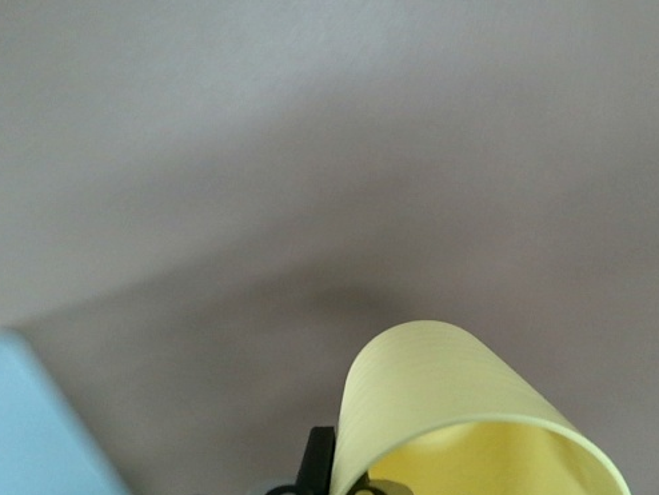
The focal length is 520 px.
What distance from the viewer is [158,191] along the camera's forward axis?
273 millimetres

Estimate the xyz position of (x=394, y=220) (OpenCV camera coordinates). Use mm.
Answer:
(36, -14, 281)

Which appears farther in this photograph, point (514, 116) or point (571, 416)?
point (571, 416)

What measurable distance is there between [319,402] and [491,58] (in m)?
0.22

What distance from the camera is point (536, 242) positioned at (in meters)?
0.29

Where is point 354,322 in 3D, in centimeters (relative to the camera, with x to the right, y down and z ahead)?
(1.5, 4.3, 29.7)

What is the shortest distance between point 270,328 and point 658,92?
249 mm

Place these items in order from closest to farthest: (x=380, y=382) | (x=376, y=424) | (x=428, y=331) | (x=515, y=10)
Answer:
(x=376, y=424)
(x=380, y=382)
(x=428, y=331)
(x=515, y=10)

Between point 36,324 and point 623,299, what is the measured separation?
338mm

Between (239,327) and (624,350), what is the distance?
23.9 cm

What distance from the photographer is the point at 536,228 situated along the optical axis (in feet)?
0.94

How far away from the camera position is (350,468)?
0.408ft

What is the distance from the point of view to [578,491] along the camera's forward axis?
0.469 ft

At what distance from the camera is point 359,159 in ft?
0.89

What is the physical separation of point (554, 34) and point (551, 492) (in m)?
0.22

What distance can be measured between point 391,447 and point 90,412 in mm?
251

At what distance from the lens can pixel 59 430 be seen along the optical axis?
12.08 inches

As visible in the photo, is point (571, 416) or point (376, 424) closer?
point (376, 424)

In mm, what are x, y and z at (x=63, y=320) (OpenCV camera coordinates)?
(-144, 40, 292)

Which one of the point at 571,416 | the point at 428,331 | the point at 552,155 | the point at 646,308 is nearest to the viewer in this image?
the point at 428,331

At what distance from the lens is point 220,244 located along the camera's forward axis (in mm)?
282

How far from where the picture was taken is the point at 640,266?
294mm

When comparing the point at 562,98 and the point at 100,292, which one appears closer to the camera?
the point at 562,98
